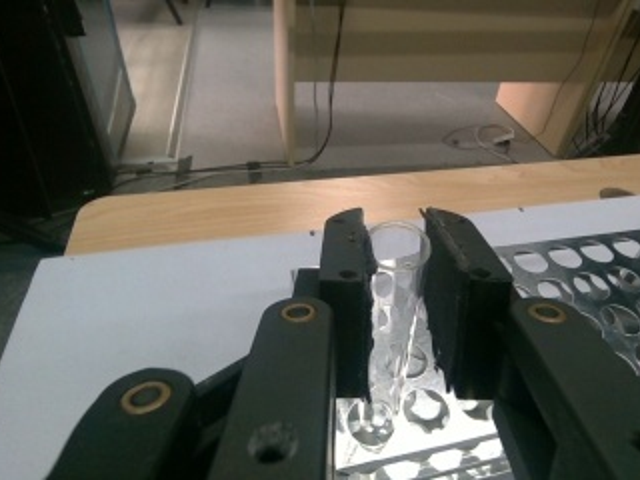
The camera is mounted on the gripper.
camera depth of the white tube rack at (627, 291) (metres): 0.222
the spot at (553, 307) camera depth (metres): 0.072
viewer distance to the spot at (605, 57) (metres): 1.456
